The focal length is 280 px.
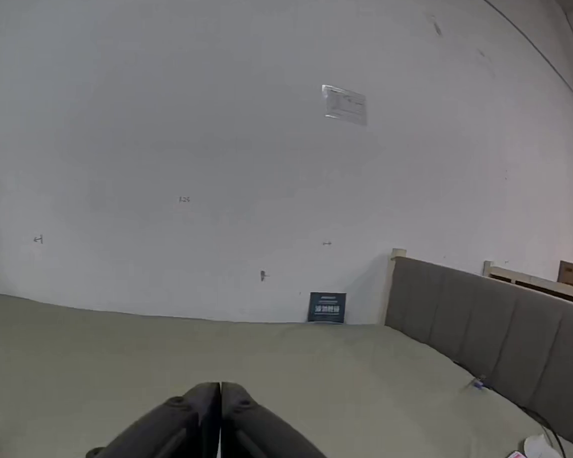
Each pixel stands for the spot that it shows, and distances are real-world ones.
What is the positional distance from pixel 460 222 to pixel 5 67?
2506 mm

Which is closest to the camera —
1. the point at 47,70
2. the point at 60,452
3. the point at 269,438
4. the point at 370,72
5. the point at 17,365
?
the point at 269,438

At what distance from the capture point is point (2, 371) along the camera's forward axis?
13.74 inches

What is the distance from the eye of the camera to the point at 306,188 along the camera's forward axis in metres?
1.19

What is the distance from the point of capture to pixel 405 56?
1.35 meters

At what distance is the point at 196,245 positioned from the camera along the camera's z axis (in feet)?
3.48

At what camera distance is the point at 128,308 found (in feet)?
3.22

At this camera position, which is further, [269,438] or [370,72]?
[370,72]

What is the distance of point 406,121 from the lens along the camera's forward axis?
134.2 cm

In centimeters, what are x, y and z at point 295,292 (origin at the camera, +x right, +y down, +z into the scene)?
(4.4, 26.6, 119.0)

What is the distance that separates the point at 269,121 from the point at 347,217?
522mm

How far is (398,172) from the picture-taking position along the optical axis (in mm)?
1328

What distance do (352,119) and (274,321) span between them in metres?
0.96

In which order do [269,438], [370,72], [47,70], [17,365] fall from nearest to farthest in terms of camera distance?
[269,438], [17,365], [47,70], [370,72]

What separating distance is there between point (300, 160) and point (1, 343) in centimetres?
124.9

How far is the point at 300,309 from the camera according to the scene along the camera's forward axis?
1.20m

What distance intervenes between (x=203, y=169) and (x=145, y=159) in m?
0.24

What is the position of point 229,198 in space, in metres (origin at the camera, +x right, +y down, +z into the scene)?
(-0.221, -0.122, 1.096)

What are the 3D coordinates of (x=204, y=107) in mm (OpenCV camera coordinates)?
(-307, -500, 1053)

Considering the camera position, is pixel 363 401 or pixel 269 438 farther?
pixel 363 401

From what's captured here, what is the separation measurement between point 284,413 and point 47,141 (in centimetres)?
128.9

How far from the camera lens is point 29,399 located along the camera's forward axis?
1.040 ft
